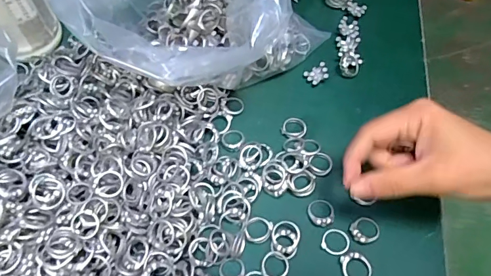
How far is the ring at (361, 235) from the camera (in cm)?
32.5
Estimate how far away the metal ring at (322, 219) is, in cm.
33.2
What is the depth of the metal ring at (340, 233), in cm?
32.1
